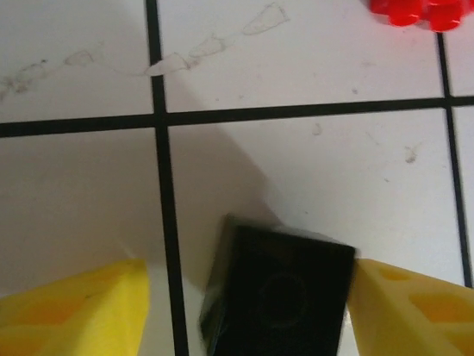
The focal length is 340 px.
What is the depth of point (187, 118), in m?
0.10
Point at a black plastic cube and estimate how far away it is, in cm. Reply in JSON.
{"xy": [280, 282], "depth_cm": 8.0}
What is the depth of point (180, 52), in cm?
10.0
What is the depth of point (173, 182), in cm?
9.8
